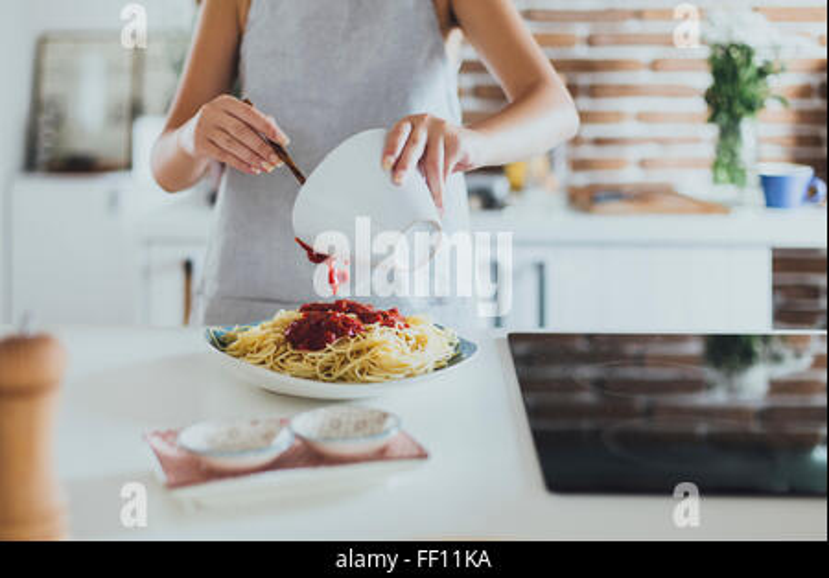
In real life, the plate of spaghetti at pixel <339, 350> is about 1.0 feet long.
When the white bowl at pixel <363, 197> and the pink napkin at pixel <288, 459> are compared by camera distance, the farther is the white bowl.
